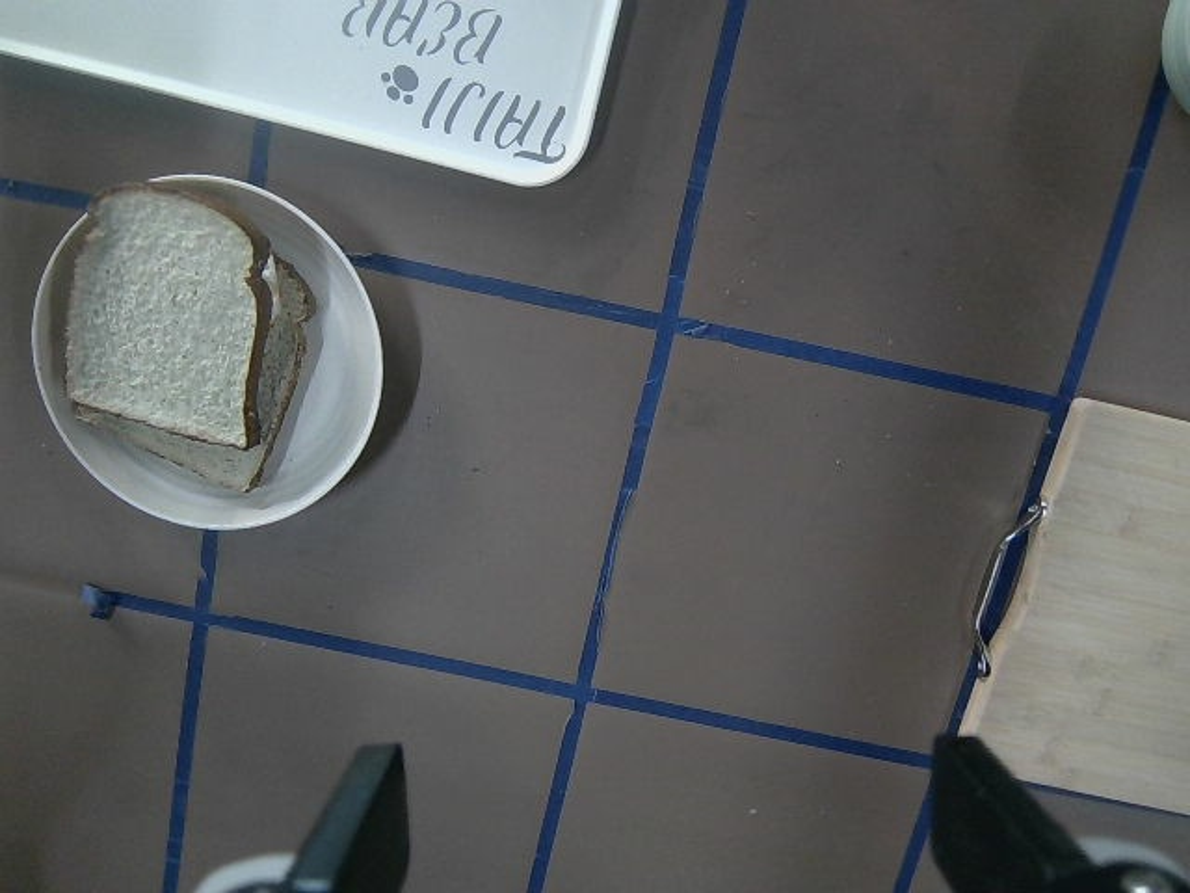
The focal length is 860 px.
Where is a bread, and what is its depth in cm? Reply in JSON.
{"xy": [171, 298], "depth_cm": 45.7}
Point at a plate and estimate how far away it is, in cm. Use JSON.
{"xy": [337, 399], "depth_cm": 50.6}
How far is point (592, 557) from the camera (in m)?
0.528
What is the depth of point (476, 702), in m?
0.550
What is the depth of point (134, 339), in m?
0.467
